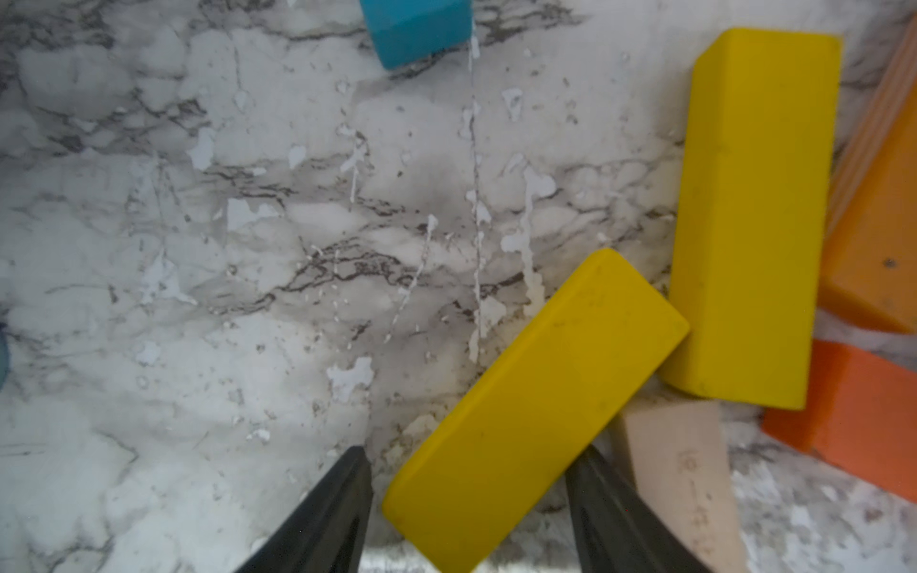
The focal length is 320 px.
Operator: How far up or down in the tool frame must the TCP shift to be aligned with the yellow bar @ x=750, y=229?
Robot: up by 0.062 m
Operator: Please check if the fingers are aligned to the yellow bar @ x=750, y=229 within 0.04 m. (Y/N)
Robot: N
